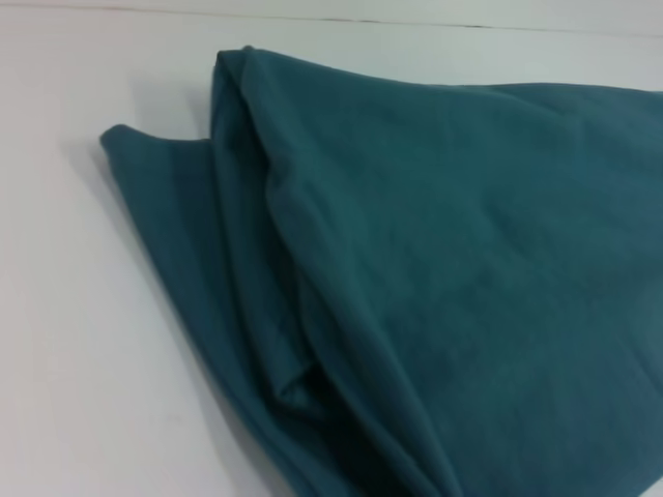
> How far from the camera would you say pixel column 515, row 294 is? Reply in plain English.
About 11.2 inches.
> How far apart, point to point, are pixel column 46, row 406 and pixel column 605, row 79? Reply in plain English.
Best guess: 20.2 inches.
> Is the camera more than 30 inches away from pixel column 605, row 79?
No
